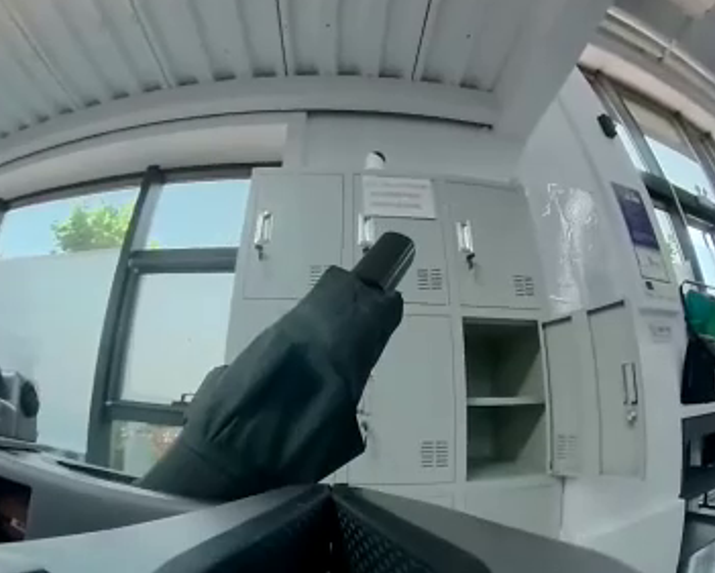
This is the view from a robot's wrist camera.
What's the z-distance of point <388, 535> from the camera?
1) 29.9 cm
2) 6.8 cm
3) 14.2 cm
2) 6.8 cm
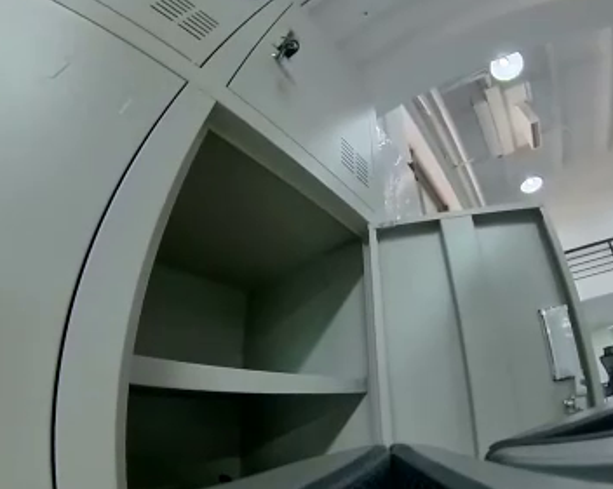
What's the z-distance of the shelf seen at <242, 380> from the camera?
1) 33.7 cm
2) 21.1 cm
2) 21.1 cm
